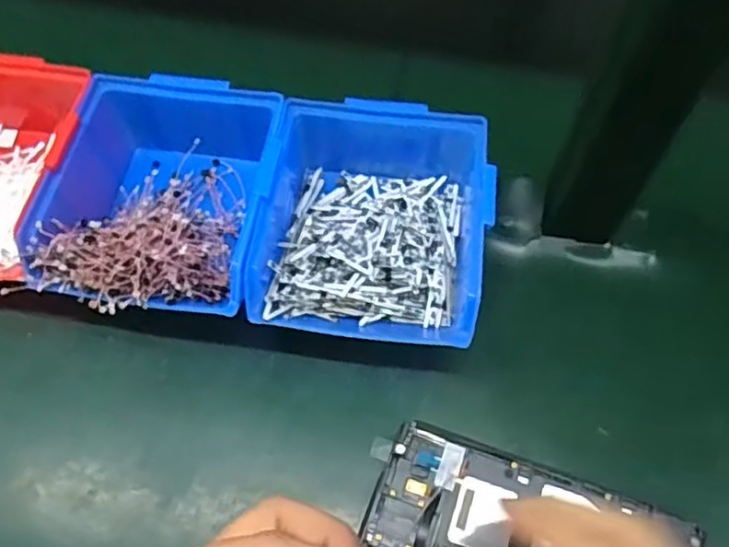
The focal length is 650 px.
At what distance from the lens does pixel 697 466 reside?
0.362m

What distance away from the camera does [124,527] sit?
333 millimetres

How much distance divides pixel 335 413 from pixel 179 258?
0.407 ft

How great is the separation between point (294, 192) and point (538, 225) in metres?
0.157

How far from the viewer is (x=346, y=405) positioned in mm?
362

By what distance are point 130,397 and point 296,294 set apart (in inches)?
4.31

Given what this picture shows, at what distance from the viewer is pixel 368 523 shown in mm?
313

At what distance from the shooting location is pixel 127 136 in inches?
16.45

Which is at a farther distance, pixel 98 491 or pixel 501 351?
pixel 501 351

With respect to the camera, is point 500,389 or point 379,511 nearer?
point 379,511

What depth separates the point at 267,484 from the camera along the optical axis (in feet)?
1.132

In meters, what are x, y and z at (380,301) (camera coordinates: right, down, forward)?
(0.009, 0.016, 0.376)

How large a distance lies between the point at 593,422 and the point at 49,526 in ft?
0.976

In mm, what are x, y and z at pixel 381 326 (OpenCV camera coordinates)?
(10, 30, 370)

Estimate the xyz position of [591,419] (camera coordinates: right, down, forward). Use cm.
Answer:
(12.8, 8.2, 36.5)

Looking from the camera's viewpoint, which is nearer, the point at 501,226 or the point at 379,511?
the point at 379,511

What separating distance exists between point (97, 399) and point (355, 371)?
0.146 metres

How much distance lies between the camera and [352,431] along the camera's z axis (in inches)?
13.94

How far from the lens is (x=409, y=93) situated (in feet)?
1.606

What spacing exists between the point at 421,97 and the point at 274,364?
0.235m

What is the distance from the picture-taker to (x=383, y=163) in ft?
1.421

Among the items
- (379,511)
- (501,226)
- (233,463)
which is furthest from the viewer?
(501,226)

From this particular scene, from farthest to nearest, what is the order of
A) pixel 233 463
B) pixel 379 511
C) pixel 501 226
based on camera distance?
1. pixel 501 226
2. pixel 233 463
3. pixel 379 511
